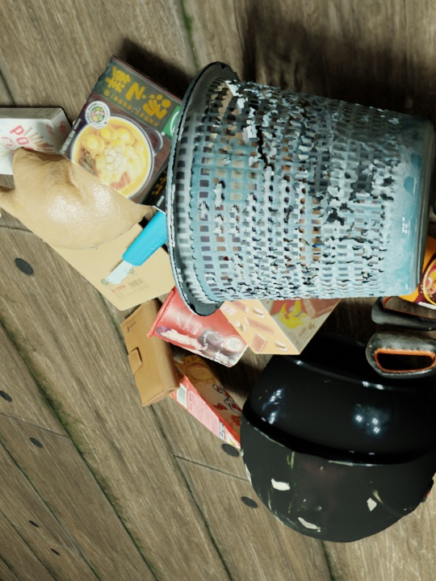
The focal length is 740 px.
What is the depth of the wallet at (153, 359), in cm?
105.8
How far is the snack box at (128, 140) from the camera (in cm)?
75.2
